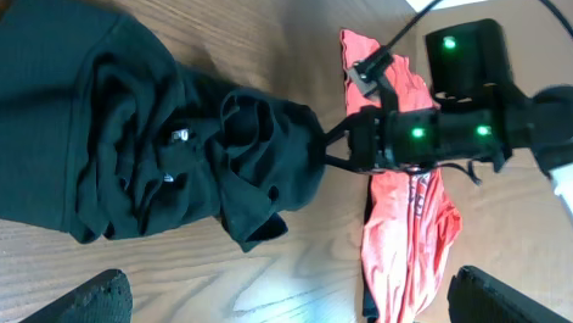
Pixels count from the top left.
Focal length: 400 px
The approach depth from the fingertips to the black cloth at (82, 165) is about 18 centimetres.
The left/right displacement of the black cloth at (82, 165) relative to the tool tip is 15 centimetres left.
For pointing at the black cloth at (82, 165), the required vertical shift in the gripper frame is down.
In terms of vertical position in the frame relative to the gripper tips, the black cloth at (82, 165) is further up.
